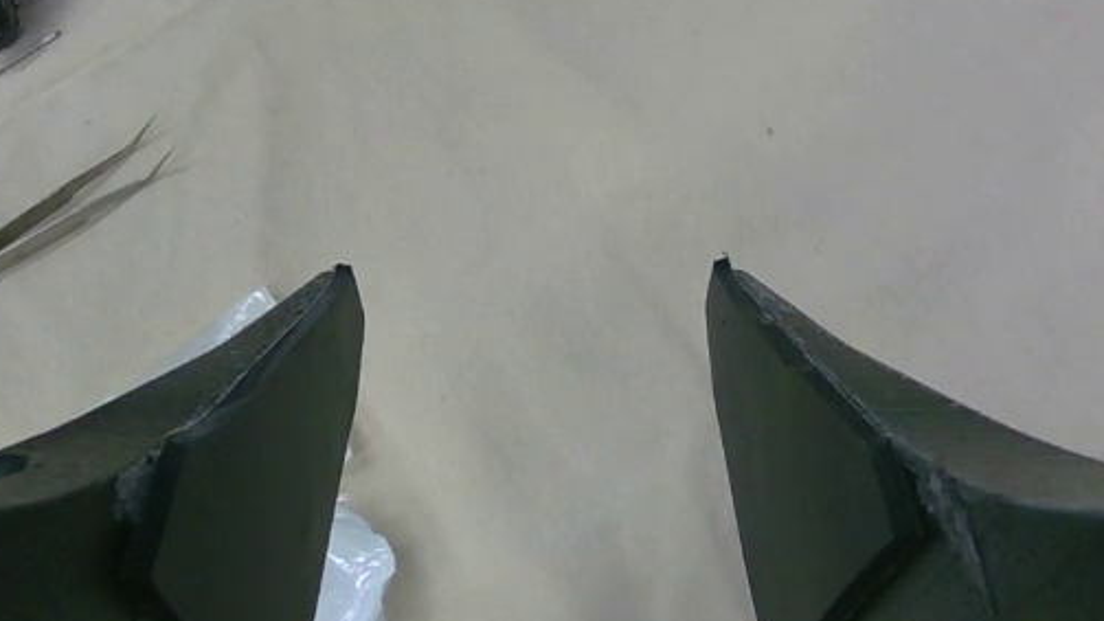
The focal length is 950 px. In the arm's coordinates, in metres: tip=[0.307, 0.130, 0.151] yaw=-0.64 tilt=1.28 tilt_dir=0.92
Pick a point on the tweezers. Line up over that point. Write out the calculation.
Tweezers: at (44, 222)
Where the gripper would land: (527, 419)
Offset right in the image ≈ -0.153 m
Offset up in the image ≈ 0.060 m
Image right, in the arm's axes = (cos(yaw), sin(yaw)) = (cos(-0.64), sin(-0.64)) = (0.802, -0.597)
Image up, in the arm's axes = (-sin(yaw), cos(yaw)) = (0.597, 0.802)
Move = offset right · image right + offset up · image up = -0.153 · (0.802, -0.597) + 0.060 · (0.597, 0.802) = (-0.087, 0.139) m
Target = tip + move = (0.307, 0.130) + (-0.087, 0.139) = (0.220, 0.269) m
Distance to move = √((-0.087)² + 0.139²) = 0.164 m
Already lined up (within 0.02 m)? 0.164 ≥ 0.02, so no
